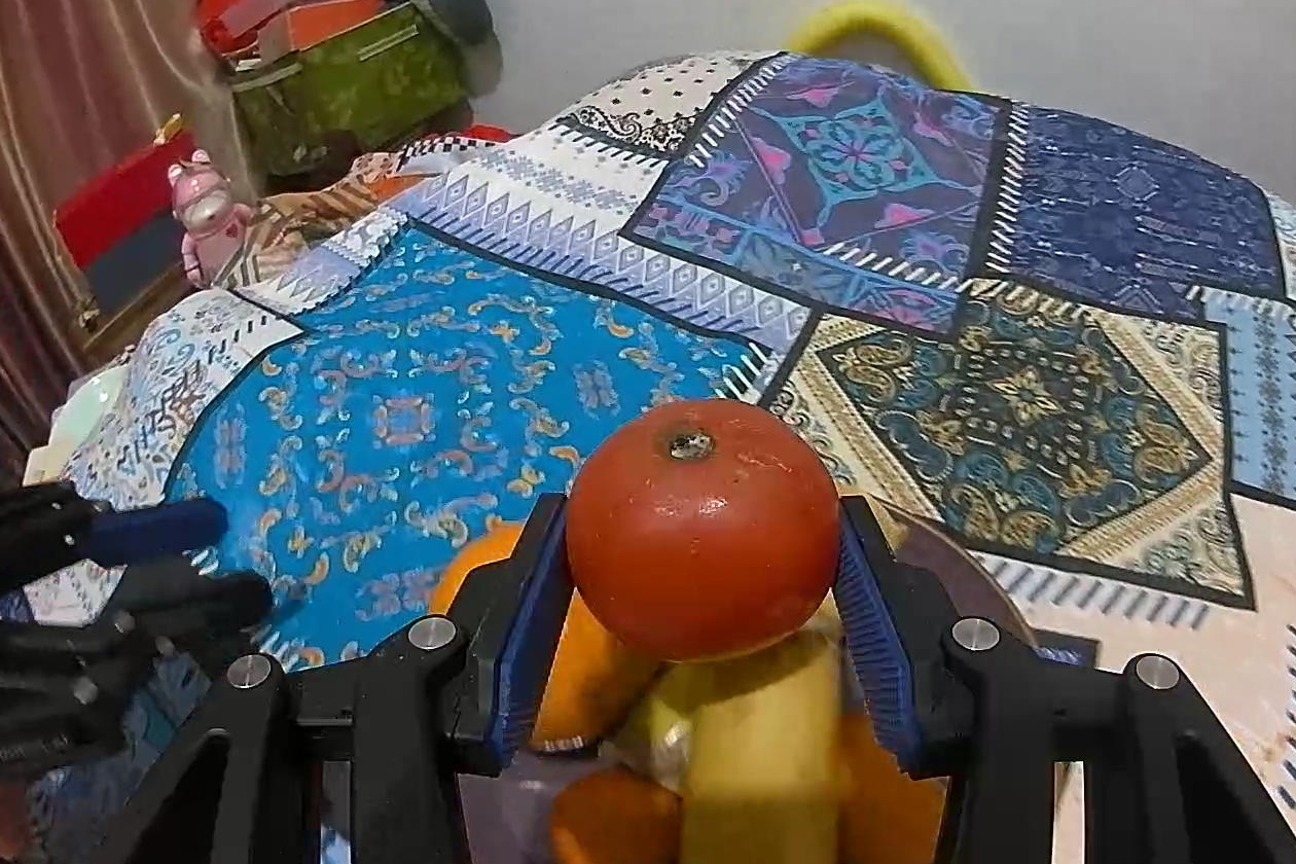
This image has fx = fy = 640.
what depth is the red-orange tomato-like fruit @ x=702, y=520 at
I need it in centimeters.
9.5 centimeters

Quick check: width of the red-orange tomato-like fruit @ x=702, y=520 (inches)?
1.8 inches

